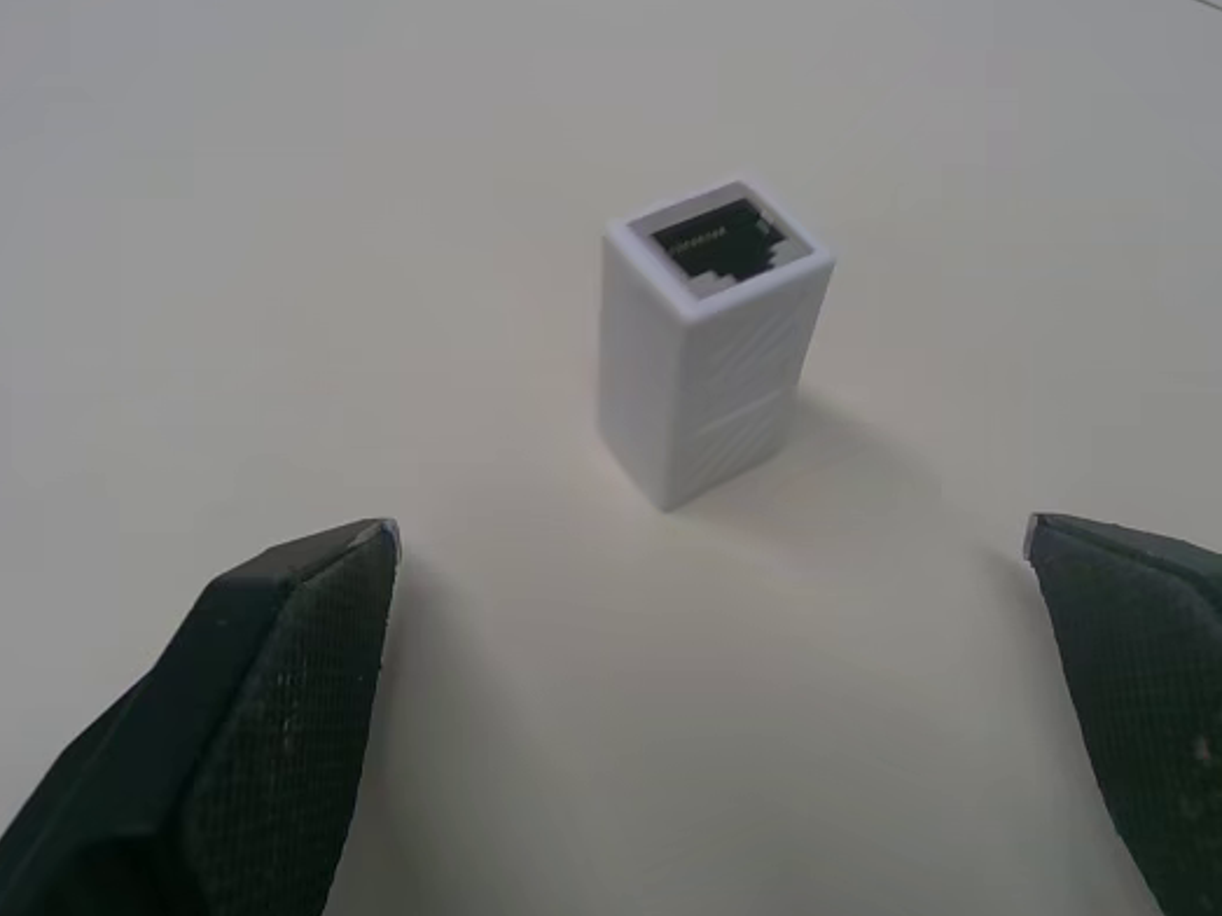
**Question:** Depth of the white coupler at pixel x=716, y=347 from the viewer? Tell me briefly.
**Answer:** Its depth is about 92 mm.

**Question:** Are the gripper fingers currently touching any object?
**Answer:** No, they are not.

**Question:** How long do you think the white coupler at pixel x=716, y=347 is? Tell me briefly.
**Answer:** around 38 mm

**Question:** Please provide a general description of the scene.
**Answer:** A small white rectangular coupler stands upright on a plain, pale surface, with a dark socket opening visible at its top. Two dark gripper fingers with textured inner faces extend into view from the lower left and lower right. The surface around the coupler is otherwise largely empty.

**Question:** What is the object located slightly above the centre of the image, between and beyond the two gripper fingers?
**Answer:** A white Ethernet coupler

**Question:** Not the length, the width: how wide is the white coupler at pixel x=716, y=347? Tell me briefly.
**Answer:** Something like 24 mm.

